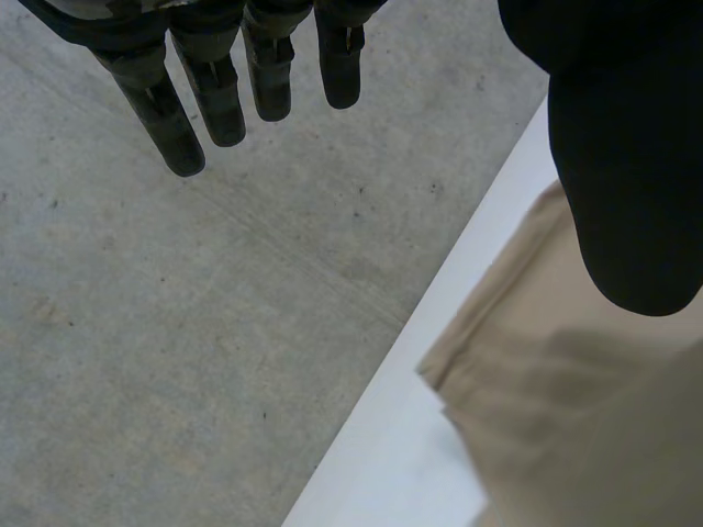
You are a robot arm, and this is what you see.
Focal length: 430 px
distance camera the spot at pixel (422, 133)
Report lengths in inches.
27.2 inches from the camera.
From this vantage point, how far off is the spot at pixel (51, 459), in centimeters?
Roughly 52.6 centimeters.
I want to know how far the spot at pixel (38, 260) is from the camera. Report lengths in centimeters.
Somewhere near 55.3 centimeters.
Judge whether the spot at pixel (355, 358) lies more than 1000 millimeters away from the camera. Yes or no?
no
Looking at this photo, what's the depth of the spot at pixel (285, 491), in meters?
Roughly 0.574 meters.
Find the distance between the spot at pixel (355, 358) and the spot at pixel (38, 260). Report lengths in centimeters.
Around 43.8 centimeters, point to point.
